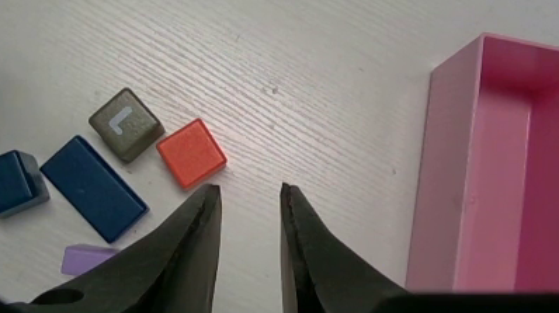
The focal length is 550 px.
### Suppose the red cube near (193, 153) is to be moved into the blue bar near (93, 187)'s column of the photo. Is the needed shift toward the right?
No

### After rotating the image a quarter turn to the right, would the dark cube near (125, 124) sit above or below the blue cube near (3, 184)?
Below

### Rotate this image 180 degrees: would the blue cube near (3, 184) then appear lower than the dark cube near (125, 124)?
No

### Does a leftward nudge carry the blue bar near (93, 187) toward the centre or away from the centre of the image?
Away from the centre

